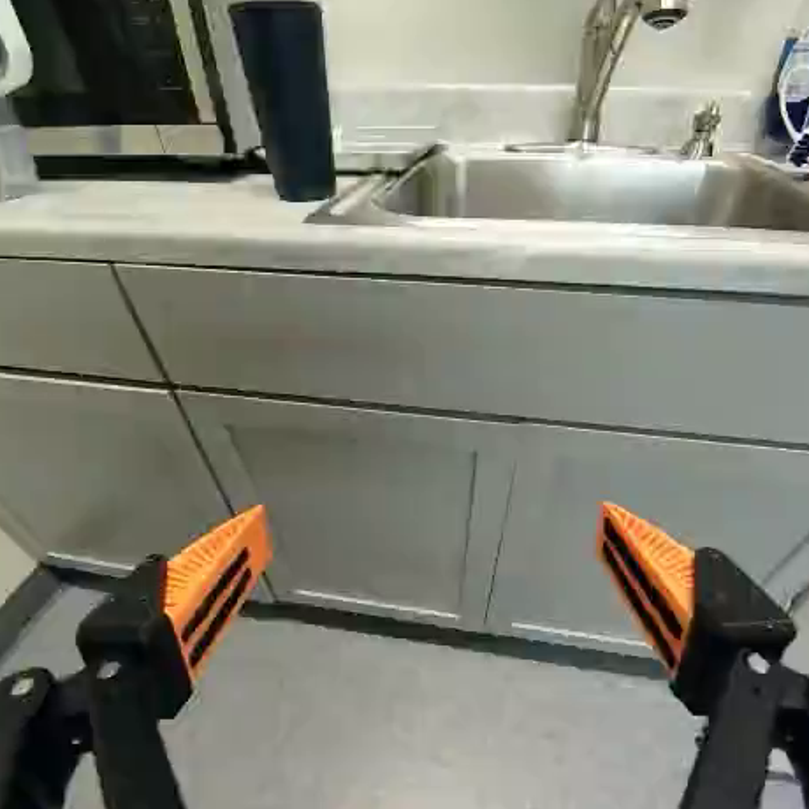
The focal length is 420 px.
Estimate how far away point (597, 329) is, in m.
0.389
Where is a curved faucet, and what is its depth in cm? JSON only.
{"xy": [598, 72], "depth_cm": 62.6}
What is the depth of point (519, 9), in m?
0.696
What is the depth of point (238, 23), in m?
0.382
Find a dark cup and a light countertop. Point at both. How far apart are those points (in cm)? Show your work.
Dark cup: at (284, 97), depth ≈ 41.7 cm
Light countertop: at (152, 217), depth ≈ 44.0 cm
Gap across the image ≈ 18.5 cm
Depth gap = 44.0 − 41.7 = 2.3 cm
Straight-line distance = √(gap across the image² + depth gap²) = √(18.5² + 2.3²) = 18.6 cm
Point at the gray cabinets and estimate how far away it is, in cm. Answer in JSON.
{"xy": [354, 512], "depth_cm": 58.0}
